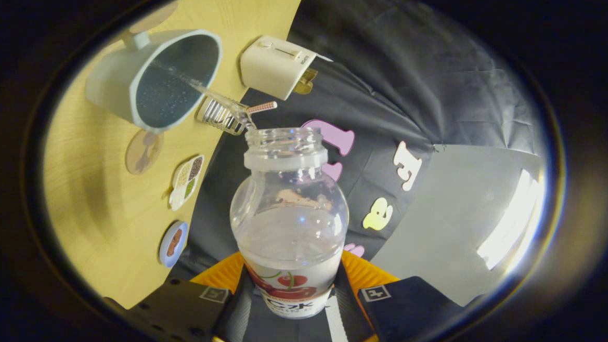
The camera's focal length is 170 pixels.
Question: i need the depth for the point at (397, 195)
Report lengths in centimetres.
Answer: roughly 107.9 centimetres

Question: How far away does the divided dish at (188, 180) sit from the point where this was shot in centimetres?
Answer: roughly 32.2 centimetres

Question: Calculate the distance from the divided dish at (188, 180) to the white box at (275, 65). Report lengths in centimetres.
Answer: roughly 35.3 centimetres

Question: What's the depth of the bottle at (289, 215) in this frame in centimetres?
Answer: roughly 7.7 centimetres

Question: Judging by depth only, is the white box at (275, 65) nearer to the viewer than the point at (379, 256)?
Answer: yes

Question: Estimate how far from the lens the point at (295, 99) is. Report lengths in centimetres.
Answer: roughly 76.7 centimetres

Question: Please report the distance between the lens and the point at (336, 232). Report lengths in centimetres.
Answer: roughly 8.3 centimetres

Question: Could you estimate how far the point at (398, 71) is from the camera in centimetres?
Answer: roughly 62.7 centimetres

